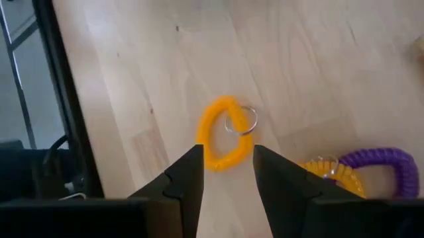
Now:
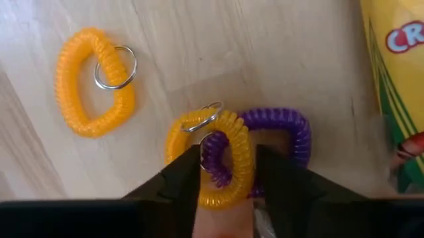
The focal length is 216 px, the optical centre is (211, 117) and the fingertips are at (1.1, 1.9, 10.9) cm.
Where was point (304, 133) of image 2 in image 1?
[411, 167]
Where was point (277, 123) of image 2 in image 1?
[384, 160]
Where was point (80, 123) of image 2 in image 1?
[208, 161]
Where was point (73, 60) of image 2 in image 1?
[210, 116]
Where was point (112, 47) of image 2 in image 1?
[240, 107]
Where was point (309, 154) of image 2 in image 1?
[417, 186]
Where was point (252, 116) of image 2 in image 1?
[358, 155]
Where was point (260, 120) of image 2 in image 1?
[366, 159]
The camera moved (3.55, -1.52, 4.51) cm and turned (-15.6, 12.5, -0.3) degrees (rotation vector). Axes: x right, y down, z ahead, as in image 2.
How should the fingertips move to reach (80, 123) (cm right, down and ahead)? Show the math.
Same point in image 1: (208, 161)
Lens distortion: small
Without the rotation = (208, 161) rotated by (15.6, -12.5, 0.3) degrees = (160, 102)
Disparity in x = 160 - 80 = 80 px
Pixels from centre = 160 - 211 = -51 px
Depth = (focal length · move right - pixels from centre · move ahead) / disparity = (216 · 3.55 - (-51) · 4.51) / 80 = (766.8 - (-230.01)) / 80 = 996.81 / 80 = 12.5 cm
Right of the camera = (x - centre x) · depth / focal length = (80 - 211) · 12.5 / 216 = -7.6 cm
Down from the camera = (y - centre y) · depth / focal length = (123 - 117) · 12.5 / 216 = 0.3 cm
Offset = (right, down, depth) - fingertips = (-7.6, 0.3, 12.5) - (1.1, 1.9, 10.9) = (-8.7, -1.6, 1.6) cm
Between the fingers? no
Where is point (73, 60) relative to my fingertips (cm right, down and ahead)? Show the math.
Same point in image 1: (210, 116)
Lens distortion: small
Without the rotation = (210, 116) rotated by (15.6, -12.5, 0.3) degrees = (161, 54)
Disparity in x = 161 - 73 = 88 px
Pixels from centre = 161 - 211 = -50 px
Depth = (focal length · move right - pixels from centre · move ahead) / disparity = (216 · 3.55 - (-50) · 4.51) / 88 = (766.8 - (-225.5)) / 88 = 992.3 / 88 = 11.3 cm
Right of the camera = (x - centre x) · depth / focal length = (73 - 211) · 11.3 / 216 = -7.2 cm
Down from the camera = (y - centre y) · depth / focal length = (60 - 117) · 11.3 / 216 = -3.0 cm
Offset = (right, down, depth) - fingertips = (-7.2, -3.0, 11.3) - (1.1, 1.9, 10.9) = (-8.3, -4.9, 0.4) cm
Between the fingers? no
